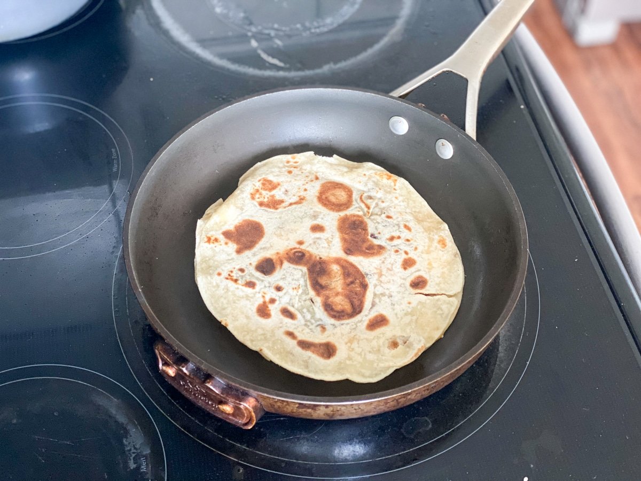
dist the pan rim at x=330, y=398 to the cooked flatbread at x=328, y=267 = 15.9 cm
the cooked flatbread at x=328, y=267 z distance from camera = 75.6 cm
the copper pan handle at x=208, y=389 → pixel x=557, y=323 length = 28.7 cm
depth separation the pan rim at x=330, y=398 to pixel x=406, y=99 = 19.4 cm
camera range gap pixel x=396, y=312 over the copper pan handle at x=208, y=389 = 10.1 cm
